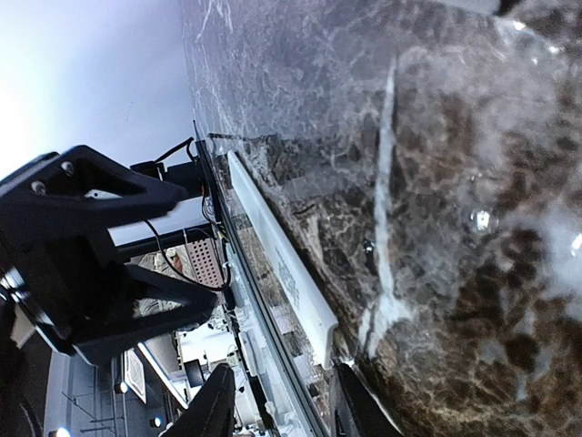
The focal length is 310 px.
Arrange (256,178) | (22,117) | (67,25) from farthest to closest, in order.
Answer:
(22,117)
(67,25)
(256,178)

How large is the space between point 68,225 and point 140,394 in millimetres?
5776

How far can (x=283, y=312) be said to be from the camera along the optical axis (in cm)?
17.9

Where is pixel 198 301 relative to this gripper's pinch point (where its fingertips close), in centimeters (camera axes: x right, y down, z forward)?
(-4.2, -1.1, 5.5)

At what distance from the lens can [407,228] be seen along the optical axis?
51mm

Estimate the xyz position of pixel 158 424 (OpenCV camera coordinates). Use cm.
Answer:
(-208.1, 345.2, 418.2)

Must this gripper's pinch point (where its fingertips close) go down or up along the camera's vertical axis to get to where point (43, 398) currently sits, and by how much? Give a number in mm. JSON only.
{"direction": "down", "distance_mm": 1813}

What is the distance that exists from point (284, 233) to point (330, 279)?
4.2 cm

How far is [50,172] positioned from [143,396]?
19.066 ft

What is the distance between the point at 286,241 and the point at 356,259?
53 mm

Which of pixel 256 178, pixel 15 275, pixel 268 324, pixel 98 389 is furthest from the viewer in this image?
pixel 98 389

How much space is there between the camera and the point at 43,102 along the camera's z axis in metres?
0.51

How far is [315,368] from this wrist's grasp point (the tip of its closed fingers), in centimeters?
5.4

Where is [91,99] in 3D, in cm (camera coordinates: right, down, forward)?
(-40.9, -25.6, 54.9)

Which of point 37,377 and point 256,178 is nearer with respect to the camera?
point 256,178

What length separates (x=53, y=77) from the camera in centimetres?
49.1

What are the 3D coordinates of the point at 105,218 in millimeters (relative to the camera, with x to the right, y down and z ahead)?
(-65, 0, 103)

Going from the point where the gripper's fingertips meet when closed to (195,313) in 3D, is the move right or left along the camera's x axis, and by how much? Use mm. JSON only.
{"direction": "left", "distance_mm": 42}

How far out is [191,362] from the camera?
10.776 feet

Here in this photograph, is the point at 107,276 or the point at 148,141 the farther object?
the point at 148,141

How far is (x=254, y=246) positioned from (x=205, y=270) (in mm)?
740

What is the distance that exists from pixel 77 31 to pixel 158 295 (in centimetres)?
62.7

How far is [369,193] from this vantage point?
61 mm

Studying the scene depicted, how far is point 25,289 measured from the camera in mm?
103

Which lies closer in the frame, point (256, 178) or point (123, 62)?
point (256, 178)

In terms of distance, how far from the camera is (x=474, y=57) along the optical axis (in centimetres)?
2.9

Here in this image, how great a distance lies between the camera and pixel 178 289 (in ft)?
0.52
